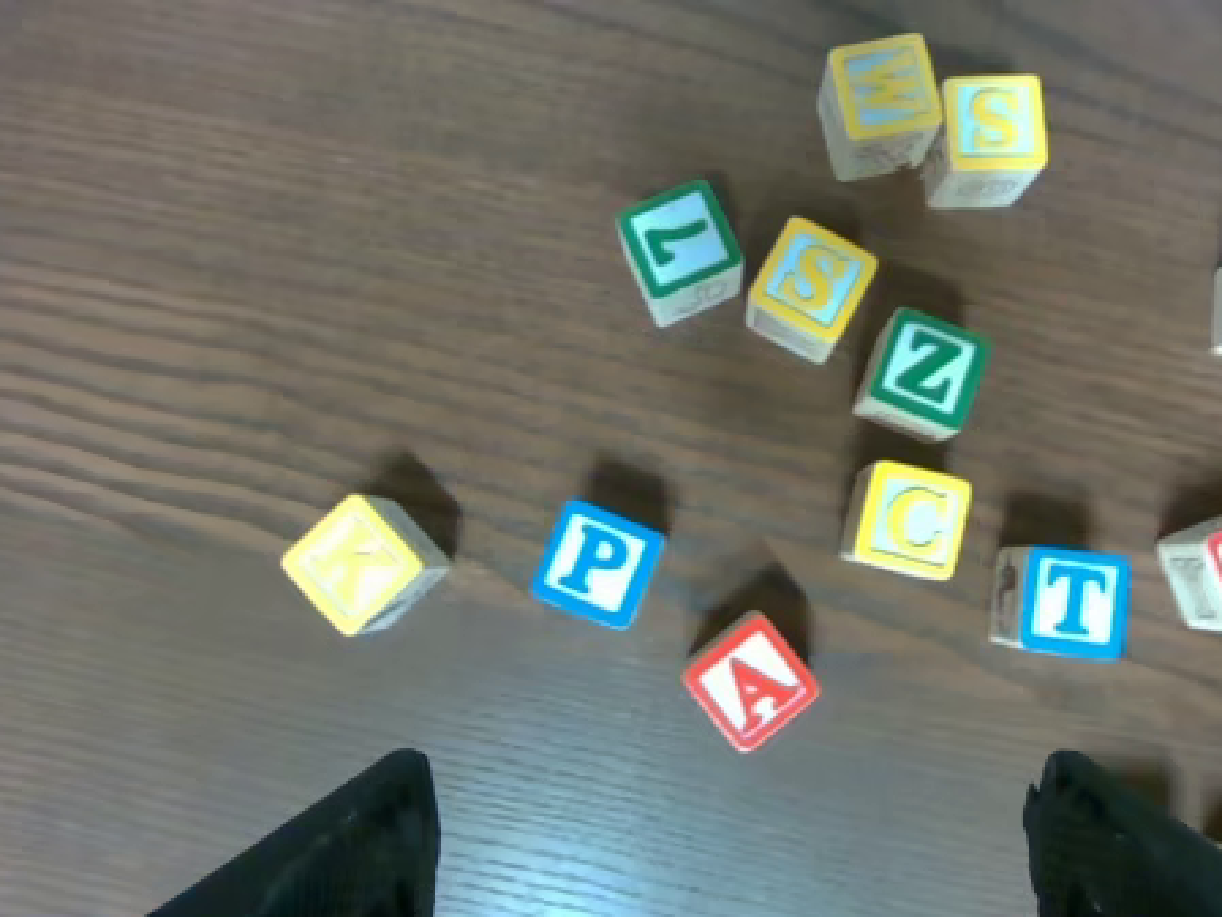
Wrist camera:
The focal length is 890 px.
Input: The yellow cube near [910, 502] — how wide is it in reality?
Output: 34 mm
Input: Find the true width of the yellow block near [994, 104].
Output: 29 mm
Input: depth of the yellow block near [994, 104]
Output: 269 mm
